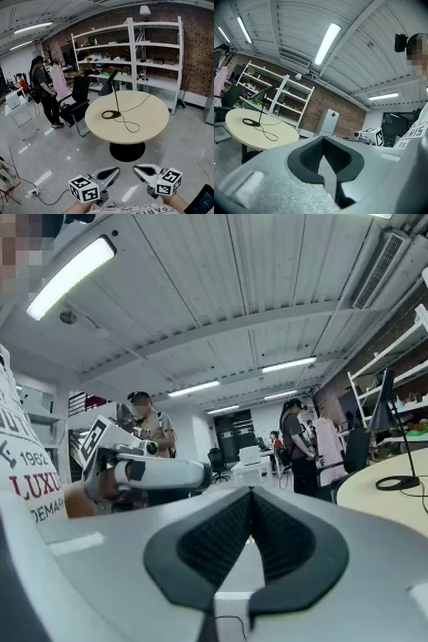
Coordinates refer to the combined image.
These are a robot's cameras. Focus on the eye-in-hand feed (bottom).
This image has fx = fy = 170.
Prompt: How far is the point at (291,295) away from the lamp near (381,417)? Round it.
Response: 2.2 m.

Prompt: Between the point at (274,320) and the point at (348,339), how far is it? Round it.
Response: 2.5 m.

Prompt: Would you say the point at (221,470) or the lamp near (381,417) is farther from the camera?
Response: The point at (221,470).

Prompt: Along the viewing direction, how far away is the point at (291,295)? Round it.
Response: 1.7 m.

